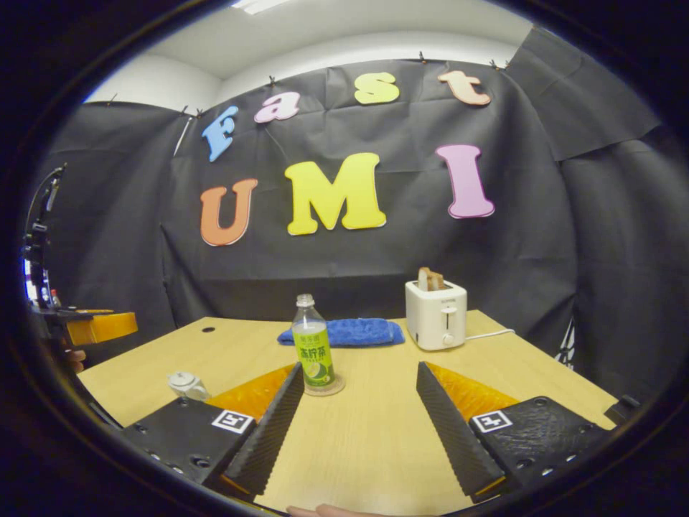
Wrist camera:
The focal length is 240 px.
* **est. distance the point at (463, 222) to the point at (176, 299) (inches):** 50.6
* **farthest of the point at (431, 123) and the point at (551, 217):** point at (431, 123)
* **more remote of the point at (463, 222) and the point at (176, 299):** point at (176, 299)
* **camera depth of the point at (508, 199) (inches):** 22.8
